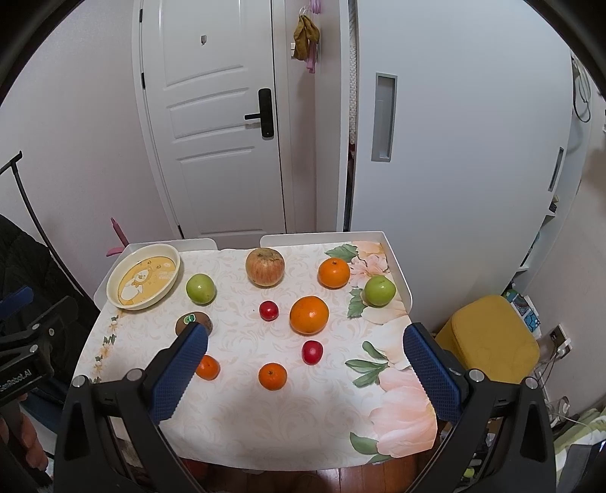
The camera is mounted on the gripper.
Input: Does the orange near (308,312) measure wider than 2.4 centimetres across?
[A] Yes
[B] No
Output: A
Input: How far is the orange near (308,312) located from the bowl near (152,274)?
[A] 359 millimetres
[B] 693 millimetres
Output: A
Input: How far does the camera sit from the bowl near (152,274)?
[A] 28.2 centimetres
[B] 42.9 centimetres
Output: B
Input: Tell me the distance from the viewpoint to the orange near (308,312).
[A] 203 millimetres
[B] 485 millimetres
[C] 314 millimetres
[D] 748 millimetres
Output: C
